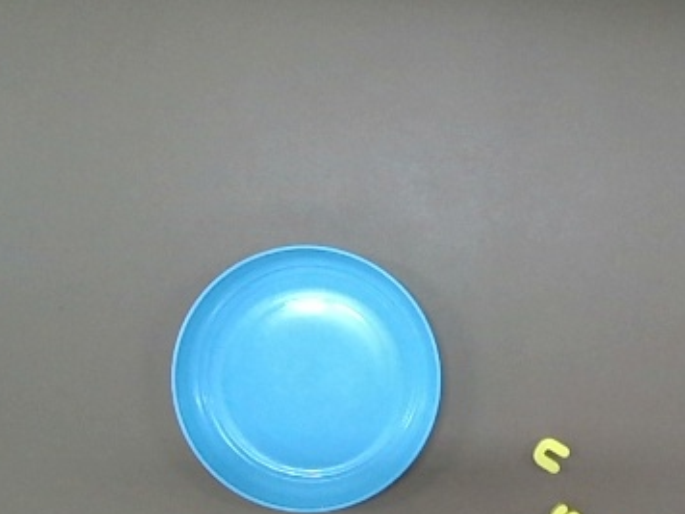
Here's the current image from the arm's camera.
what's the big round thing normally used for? Serving or holding food
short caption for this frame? Blue plate and yellow pieces on gray surface
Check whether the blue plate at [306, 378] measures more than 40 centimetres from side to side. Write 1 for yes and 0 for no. 0
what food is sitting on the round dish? There's no food on it, the dish is empty.
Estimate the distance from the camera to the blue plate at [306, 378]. 56.9 centimetres.
